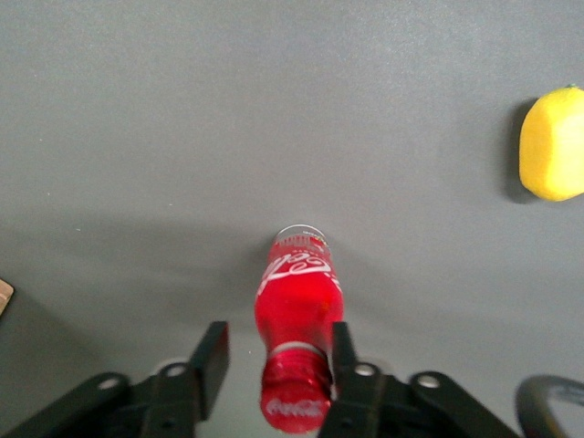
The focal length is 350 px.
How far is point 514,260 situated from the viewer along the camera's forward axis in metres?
0.309

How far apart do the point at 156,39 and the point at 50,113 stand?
0.108 m

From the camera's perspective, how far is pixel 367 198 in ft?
0.978

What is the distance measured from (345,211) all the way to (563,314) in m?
0.226

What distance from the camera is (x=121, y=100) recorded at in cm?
28.2

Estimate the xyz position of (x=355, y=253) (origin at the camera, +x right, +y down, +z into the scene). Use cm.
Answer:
(5.2, 3.0, 30.9)

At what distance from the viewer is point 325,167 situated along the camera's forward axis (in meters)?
0.293

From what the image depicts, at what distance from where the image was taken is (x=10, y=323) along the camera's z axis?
32.8 centimetres

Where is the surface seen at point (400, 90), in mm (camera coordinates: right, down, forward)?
(82, -102, 279)

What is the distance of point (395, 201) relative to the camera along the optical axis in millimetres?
298

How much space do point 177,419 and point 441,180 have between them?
0.896ft

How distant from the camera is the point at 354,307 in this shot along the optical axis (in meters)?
0.320

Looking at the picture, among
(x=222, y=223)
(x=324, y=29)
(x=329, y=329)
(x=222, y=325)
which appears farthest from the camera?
(x=222, y=223)

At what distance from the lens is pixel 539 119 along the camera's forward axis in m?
0.253

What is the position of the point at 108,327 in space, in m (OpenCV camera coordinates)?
(-0.177, 0.101, 0.327)

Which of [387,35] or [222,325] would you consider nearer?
[222,325]

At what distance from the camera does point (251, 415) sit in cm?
34.7

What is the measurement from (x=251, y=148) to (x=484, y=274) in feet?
0.765

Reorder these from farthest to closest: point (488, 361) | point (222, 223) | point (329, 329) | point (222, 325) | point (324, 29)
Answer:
1. point (488, 361)
2. point (222, 223)
3. point (324, 29)
4. point (329, 329)
5. point (222, 325)

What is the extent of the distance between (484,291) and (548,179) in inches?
4.46

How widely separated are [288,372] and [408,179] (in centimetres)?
20.8

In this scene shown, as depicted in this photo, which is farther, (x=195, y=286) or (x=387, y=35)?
(x=195, y=286)

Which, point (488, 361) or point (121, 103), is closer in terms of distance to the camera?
point (121, 103)
